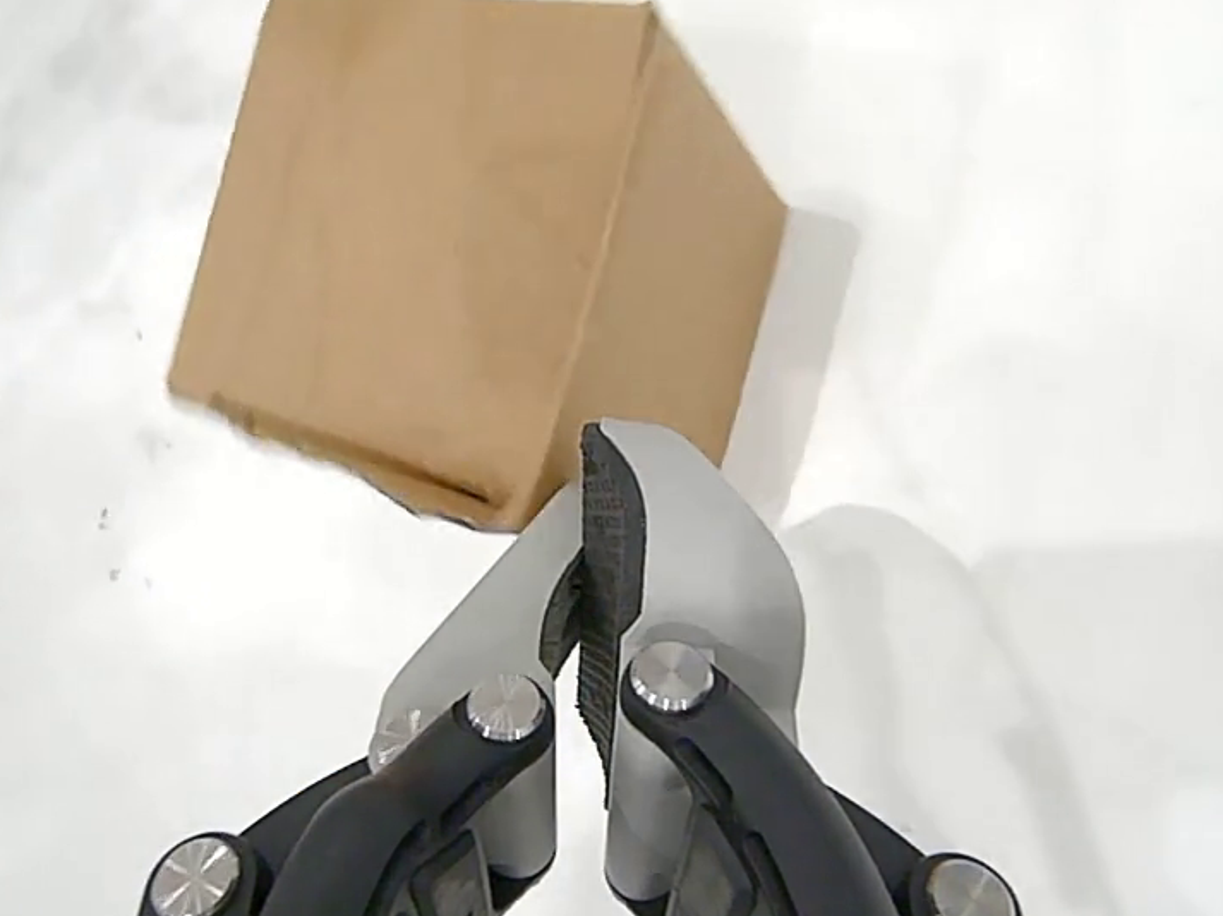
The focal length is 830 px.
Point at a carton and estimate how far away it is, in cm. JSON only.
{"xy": [467, 254], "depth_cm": 13.0}
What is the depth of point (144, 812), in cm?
26.5
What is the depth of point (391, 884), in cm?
6.9
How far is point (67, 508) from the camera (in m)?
0.295
